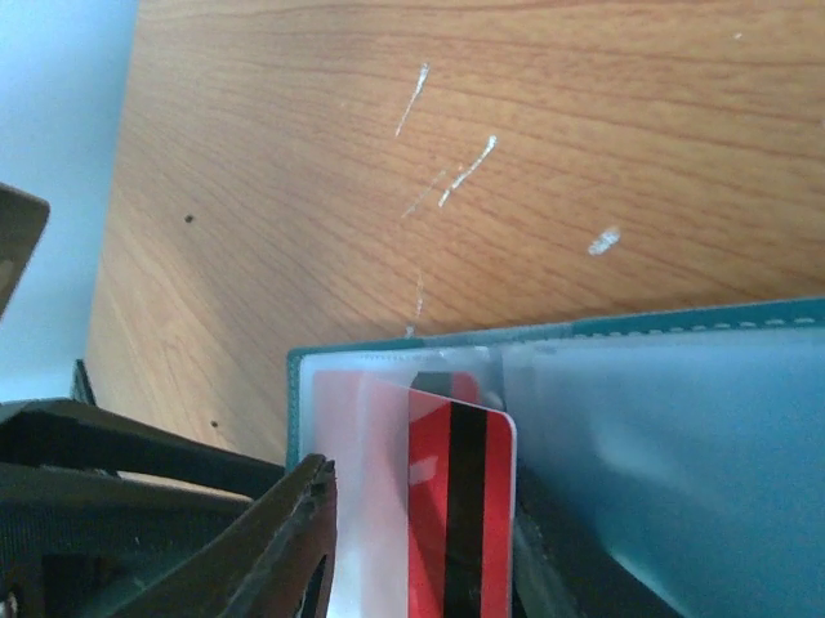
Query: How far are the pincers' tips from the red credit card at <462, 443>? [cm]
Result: Approximately 1.2 centimetres.
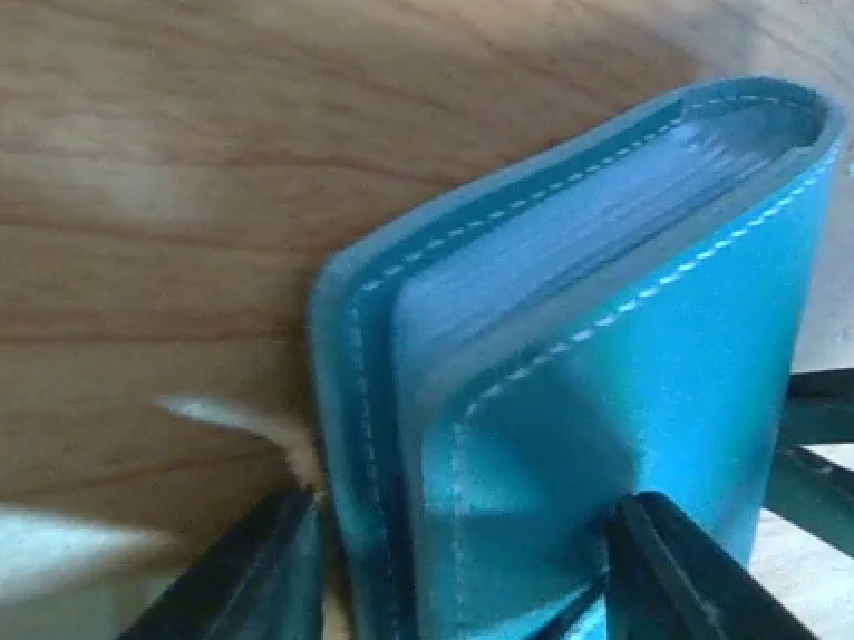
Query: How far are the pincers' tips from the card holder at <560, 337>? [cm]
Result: Approximately 3.4 centimetres.
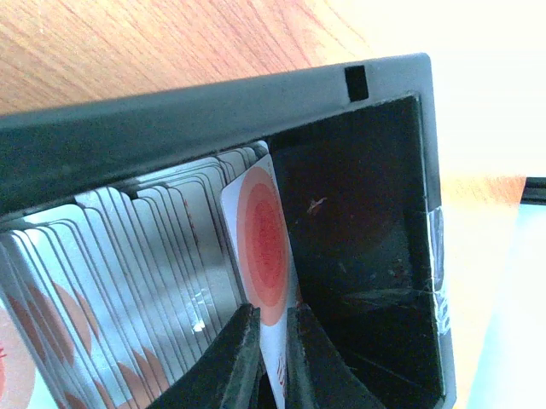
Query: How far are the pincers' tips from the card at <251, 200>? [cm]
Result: Approximately 5.8 centimetres.
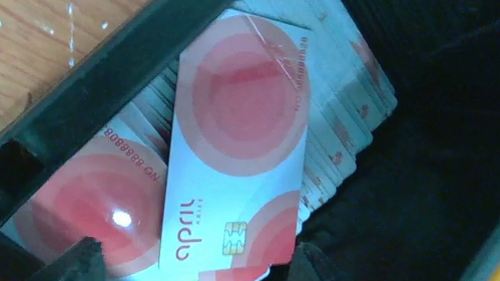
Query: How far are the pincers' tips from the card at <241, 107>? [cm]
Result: Approximately 5.4 centimetres.
